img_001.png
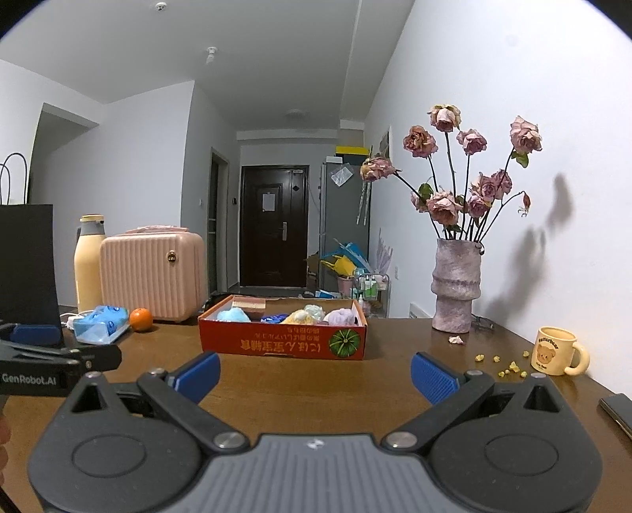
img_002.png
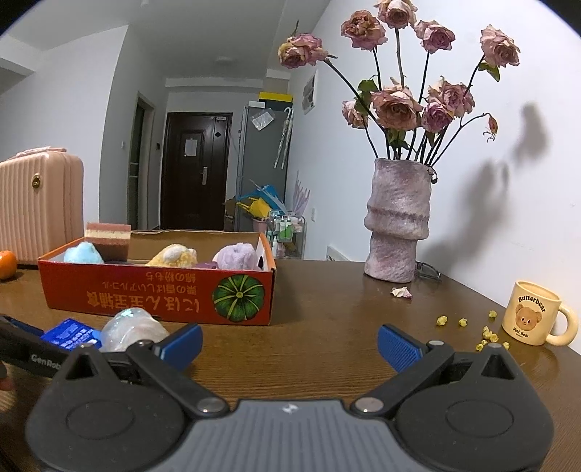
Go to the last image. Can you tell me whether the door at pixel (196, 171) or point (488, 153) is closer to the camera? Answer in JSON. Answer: {"estimate": "point (488, 153)"}
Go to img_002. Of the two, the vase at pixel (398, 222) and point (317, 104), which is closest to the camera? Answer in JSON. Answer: {"estimate": "vase at pixel (398, 222)"}
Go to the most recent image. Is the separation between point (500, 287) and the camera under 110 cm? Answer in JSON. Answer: {"estimate": true}
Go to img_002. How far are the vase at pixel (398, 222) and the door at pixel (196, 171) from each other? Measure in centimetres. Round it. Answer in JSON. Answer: {"estimate_cm": 456}
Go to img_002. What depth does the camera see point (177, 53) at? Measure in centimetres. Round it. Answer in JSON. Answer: {"estimate_cm": 263}
